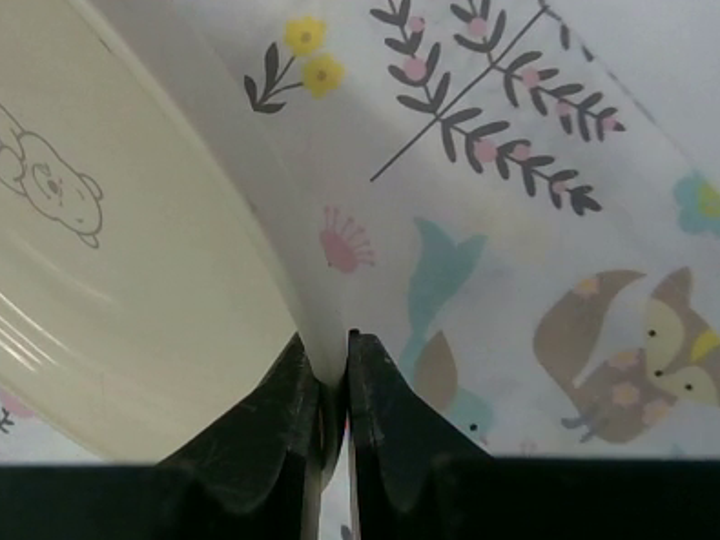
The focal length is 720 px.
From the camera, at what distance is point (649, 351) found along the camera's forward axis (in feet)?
0.784

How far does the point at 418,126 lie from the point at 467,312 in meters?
0.064

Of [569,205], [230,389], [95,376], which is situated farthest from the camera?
[569,205]

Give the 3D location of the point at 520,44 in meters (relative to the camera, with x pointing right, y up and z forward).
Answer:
(0.051, 0.071, 0.226)

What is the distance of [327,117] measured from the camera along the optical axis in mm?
237

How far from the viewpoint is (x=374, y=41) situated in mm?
231

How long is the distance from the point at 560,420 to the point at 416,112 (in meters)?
0.114

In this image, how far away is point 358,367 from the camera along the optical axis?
4.60 inches

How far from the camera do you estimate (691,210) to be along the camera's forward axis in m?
0.229

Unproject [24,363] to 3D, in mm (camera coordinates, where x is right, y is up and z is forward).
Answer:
(-103, -29, 217)

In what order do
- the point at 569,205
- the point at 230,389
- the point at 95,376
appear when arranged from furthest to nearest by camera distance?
the point at 569,205
the point at 95,376
the point at 230,389

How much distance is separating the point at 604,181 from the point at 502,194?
0.032 meters

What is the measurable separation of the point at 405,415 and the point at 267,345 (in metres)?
0.074

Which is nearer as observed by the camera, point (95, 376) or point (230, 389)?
point (230, 389)

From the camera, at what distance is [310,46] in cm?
23.4

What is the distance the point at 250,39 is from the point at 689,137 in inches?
5.68

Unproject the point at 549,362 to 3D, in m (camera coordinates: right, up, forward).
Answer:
(0.063, -0.031, 0.244)

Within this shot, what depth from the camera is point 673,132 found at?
0.739ft

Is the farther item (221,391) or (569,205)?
(569,205)

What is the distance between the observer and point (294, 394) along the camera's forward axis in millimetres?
107

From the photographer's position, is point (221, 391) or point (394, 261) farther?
point (394, 261)

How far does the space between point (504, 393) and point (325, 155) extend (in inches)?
3.96

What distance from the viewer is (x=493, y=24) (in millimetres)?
226
